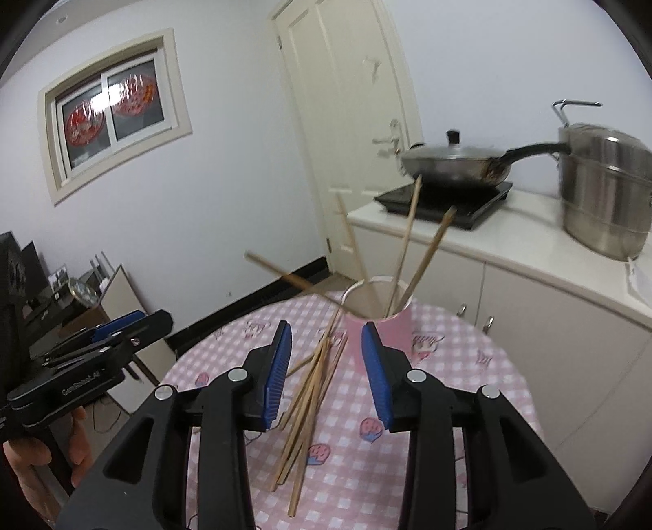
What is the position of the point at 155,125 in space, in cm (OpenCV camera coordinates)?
(-105.7, -87.8, 113.0)

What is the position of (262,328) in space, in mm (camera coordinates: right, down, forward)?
(-114, 115, 445)

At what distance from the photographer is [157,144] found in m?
1.127

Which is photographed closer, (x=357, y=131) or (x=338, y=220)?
(x=357, y=131)

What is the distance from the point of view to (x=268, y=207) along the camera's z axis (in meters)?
1.649

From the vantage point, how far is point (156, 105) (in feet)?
3.549

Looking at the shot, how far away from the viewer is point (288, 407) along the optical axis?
0.285m

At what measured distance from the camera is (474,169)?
17.47 inches

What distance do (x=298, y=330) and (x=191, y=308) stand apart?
142.3 centimetres

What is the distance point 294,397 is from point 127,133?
1718 millimetres

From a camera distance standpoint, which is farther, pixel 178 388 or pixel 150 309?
pixel 150 309

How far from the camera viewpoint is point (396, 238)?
556mm

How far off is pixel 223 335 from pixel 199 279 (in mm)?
1249

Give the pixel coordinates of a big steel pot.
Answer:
[603, 192]

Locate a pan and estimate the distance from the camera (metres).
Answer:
(457,163), 0.453 metres

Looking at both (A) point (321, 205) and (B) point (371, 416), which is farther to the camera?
(A) point (321, 205)

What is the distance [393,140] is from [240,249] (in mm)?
1173

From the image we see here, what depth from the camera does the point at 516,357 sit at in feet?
1.218

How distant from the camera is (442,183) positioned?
518 mm
